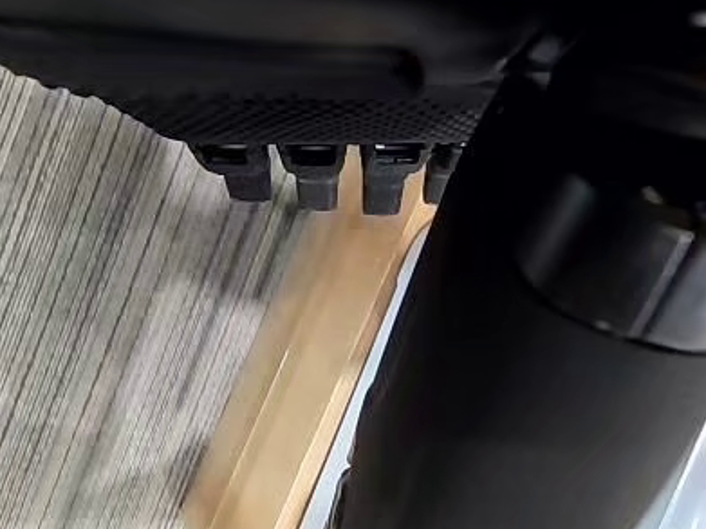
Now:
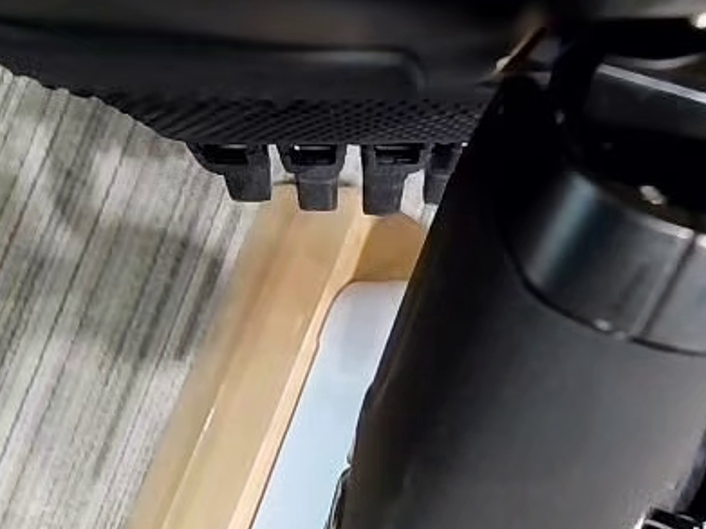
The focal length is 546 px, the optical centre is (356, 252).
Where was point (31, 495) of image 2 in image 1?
[121, 418]
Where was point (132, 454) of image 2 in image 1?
[213, 387]
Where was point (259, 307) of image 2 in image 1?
[337, 249]
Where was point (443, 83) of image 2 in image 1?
on the gripper
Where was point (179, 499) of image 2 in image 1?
[257, 432]
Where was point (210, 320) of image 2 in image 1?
[288, 261]
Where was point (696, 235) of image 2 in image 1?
on the gripper
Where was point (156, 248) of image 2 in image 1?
hidden
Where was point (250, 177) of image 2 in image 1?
on the gripper
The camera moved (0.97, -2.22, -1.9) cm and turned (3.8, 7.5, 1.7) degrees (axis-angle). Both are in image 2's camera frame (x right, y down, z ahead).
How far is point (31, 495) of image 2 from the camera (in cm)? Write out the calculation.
Same point in image 1: (121, 418)
Lens distortion: small
With the camera's turn undone = (121, 418) rotated by (-3.8, -7.5, -1.7) degrees = (30, 480)
Parallax in y = 480 − 495 = -15 px
Pixels from centre = 480 − 252 = 228 px
Depth = (focal length × move down − pixels from centre × move ahead) / parallax = (546 × (-2.22) − 228 × (-1.9)) / (-15) = (-1212.12 − (-433.2)) / (-15) = -778.92 / (-15) = 51.9 cm
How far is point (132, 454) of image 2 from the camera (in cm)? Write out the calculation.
Same point in image 1: (213, 387)
Lens distortion: small
With the camera's turn undone = (213, 387) rotated by (-3.8, -7.5, -1.7) degrees = (135, 439)
Parallax in y = 439 − 454 = -15 px
Pixels from centre = 439 − 252 = 187 px
Depth = (focal length × move down − pixels from centre × move ahead) / parallax = (546 × (-2.22) − 187 × (-1.9)) / (-15) = (-1212.12 − (-355.3)) / (-15) = -856.82 / (-15) = 57.1 cm
